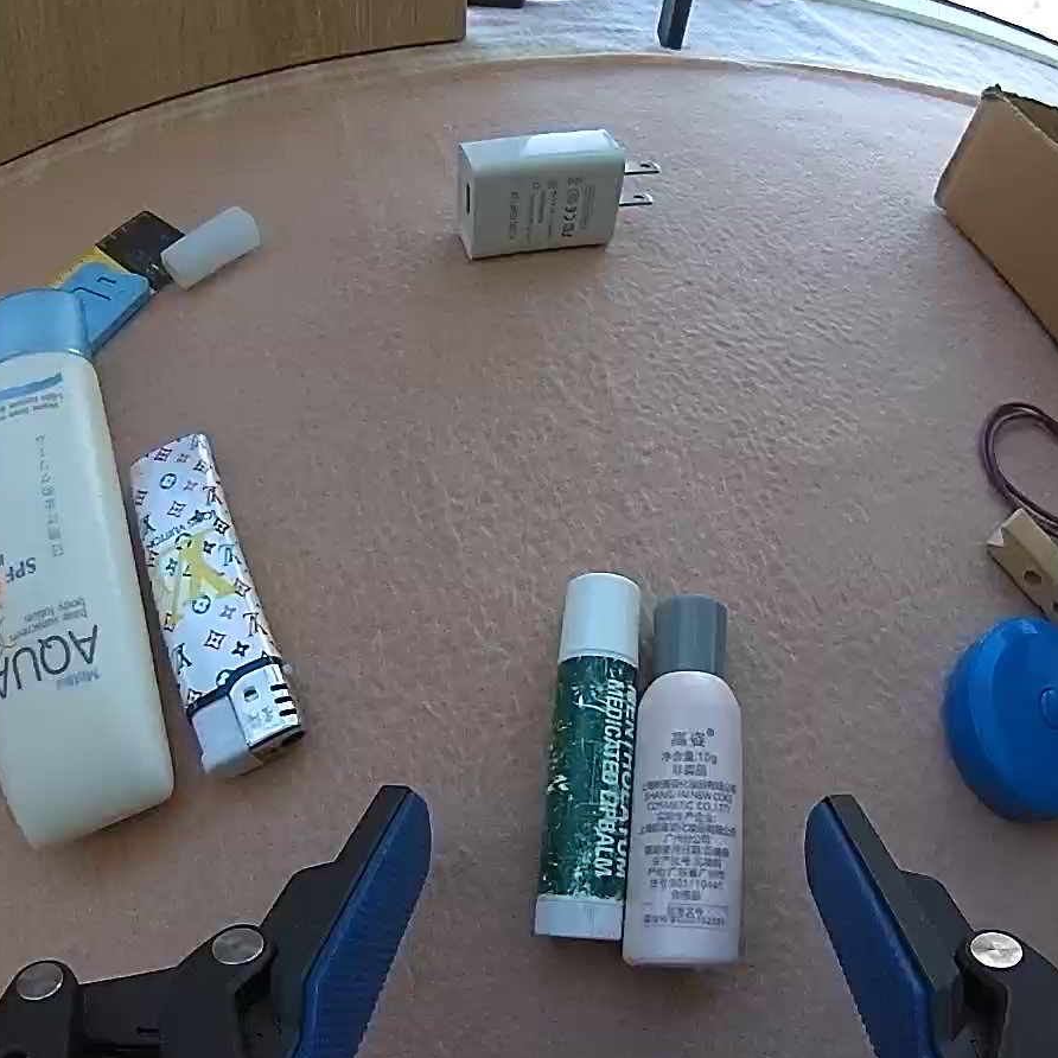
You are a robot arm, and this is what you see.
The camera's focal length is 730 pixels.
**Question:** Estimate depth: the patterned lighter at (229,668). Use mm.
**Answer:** 129 mm

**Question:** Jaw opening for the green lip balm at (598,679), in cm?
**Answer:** 1.5 cm

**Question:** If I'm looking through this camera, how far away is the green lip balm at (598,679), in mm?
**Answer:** 135 mm

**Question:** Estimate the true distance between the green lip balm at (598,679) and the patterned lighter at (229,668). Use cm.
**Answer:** 7.3 cm

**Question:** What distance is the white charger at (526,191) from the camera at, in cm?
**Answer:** 18.5 cm

